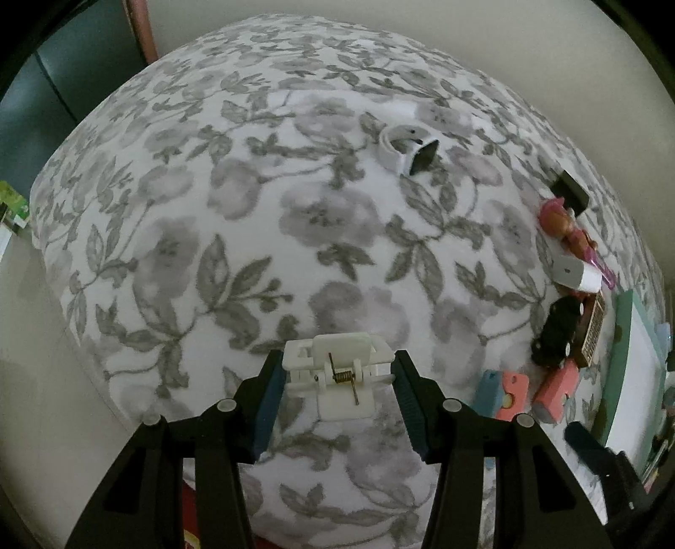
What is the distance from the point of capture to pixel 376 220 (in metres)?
0.19

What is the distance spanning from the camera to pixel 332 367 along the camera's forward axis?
0.10 m

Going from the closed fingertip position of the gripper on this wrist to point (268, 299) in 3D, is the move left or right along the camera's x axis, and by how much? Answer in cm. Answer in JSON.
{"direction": "left", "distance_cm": 4.4}

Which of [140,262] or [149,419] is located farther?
[140,262]

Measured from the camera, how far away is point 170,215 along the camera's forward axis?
0.582 feet

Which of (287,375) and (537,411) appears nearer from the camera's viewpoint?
(287,375)

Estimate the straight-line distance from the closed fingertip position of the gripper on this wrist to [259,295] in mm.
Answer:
69

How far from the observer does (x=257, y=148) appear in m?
0.20

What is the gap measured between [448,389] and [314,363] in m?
0.11

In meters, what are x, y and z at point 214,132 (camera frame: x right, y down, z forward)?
(-0.123, -0.159, 0.206)

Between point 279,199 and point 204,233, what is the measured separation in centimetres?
6.3

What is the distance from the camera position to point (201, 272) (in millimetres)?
167

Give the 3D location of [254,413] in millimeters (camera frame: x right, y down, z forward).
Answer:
(-26, 40, 74)

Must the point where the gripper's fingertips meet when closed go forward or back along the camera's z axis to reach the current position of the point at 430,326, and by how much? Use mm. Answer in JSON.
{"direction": "forward", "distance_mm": 37}

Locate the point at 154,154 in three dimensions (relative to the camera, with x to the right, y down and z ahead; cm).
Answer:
(-19.4, -14.4, 19.7)

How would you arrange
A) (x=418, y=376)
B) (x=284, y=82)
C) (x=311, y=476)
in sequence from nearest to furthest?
(x=418, y=376) → (x=311, y=476) → (x=284, y=82)

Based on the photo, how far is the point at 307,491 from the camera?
0.13 m

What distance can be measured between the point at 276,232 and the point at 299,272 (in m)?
0.04

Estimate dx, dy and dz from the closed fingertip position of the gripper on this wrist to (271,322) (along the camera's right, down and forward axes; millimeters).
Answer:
(-42, -14, 31)

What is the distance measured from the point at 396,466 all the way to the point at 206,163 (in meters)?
0.29

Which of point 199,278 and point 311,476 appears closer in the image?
point 311,476

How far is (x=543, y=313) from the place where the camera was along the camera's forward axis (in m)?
0.18

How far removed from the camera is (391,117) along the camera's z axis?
0.730 feet

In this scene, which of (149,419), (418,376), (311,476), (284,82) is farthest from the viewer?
(284,82)

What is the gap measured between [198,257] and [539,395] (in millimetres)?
289

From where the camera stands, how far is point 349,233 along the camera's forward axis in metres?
0.18

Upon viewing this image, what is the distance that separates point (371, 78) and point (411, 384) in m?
0.35
